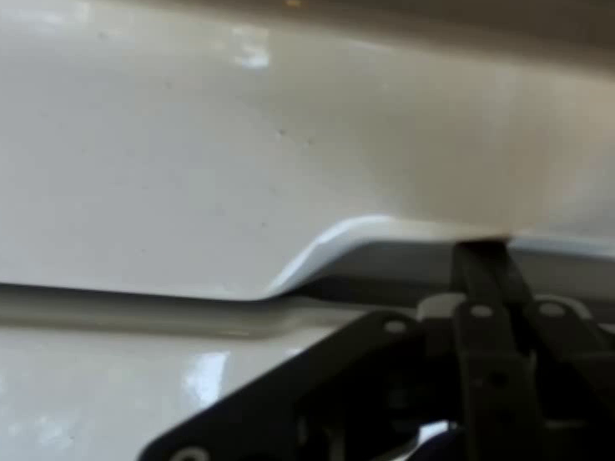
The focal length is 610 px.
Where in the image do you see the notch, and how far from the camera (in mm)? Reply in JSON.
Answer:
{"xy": [395, 271], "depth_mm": 167}

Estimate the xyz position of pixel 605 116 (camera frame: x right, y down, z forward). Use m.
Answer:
(0.065, -0.025, 0.128)

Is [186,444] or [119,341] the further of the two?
[119,341]

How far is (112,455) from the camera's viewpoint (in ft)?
0.610

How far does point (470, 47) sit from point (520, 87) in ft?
0.048

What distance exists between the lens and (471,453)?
77 mm

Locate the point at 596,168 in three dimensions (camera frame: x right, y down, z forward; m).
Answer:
(0.067, -0.014, 0.136)

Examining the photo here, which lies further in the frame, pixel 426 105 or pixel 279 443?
pixel 426 105

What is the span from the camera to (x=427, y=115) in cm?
12.8

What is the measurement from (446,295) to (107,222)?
0.082 m

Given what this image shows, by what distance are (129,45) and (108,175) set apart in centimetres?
3.1

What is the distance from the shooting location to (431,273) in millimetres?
167

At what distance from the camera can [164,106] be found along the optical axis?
0.128 m

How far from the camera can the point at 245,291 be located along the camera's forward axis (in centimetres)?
15.8

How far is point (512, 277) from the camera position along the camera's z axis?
0.467 feet

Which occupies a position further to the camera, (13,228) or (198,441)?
(13,228)

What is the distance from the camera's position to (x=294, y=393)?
0.330ft

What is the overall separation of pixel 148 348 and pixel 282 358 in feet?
0.113
